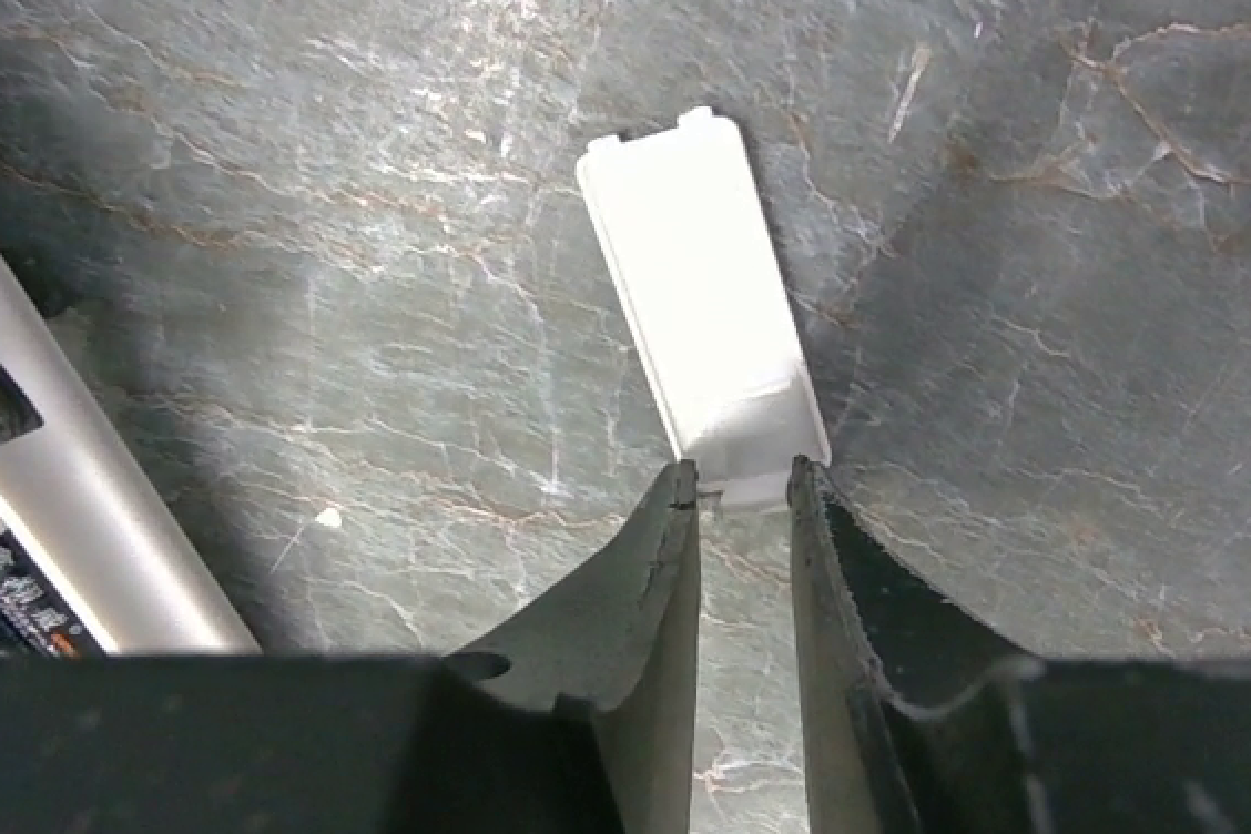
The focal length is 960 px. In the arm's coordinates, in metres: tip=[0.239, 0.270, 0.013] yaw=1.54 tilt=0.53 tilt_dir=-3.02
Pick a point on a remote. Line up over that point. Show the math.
Remote: pixel (65, 438)
Spot straight below the gripper: (748, 474)
Gap right in the image ~ -0.100 m
Gap up in the image ~ 0.011 m
Image right, in the arm's axes = (cos(yaw), sin(yaw)) = (cos(1.54), sin(1.54)) = (0.031, 1.000)
Image up, in the arm's axes = (-sin(yaw), cos(yaw)) = (-1.000, 0.031)
Move = gap right * image right + gap up * image up = -0.100 * (0.031, 1.000) + 0.011 * (-1.000, 0.031) = (-0.014, -0.100) m
Target = tip + move = (0.239, 0.270) + (-0.014, -0.100) = (0.225, 0.170) m
Distance to move = sqrt((-0.014)**2 + (-0.100)**2) = 0.101 m
Lined up to begin with (within 0.02 m)? 0.101 >= 0.02, so no
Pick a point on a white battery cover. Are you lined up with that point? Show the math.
White battery cover: pixel (704, 311)
Spot straight below the gripper: (748, 474)
Gap right in the image ~ -0.007 m
Gap up in the image ~ 0.027 m
Image right, in the arm's axes = (cos(yaw), sin(yaw)) = (cos(1.54), sin(1.54)) = (0.031, 1.000)
Image up, in the arm's axes = (-sin(yaw), cos(yaw)) = (-1.000, 0.031)
Move = gap right * image right + gap up * image up = -0.007 * (0.031, 1.000) + 0.027 * (-1.000, 0.031) = (-0.027, -0.006) m
Target = tip + move = (0.239, 0.270) + (-0.027, -0.006) = (0.212, 0.264) m
Distance to move = sqrt((-0.027)**2 + (-0.006)**2) = 0.028 m
Lined up (within 0.02 m)? 0.028 >= 0.02, so no
